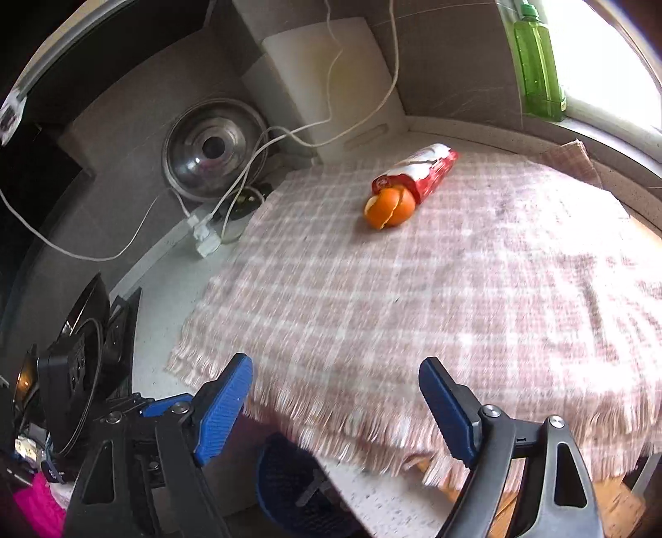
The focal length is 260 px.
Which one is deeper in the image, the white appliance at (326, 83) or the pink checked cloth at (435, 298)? the white appliance
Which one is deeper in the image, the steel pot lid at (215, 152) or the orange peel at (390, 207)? the steel pot lid
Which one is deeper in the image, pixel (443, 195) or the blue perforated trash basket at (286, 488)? the blue perforated trash basket at (286, 488)
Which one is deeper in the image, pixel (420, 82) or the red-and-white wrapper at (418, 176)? pixel (420, 82)
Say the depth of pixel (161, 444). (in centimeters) 5 centimeters
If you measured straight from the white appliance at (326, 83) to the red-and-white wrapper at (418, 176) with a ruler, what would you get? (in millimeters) 337 millimeters
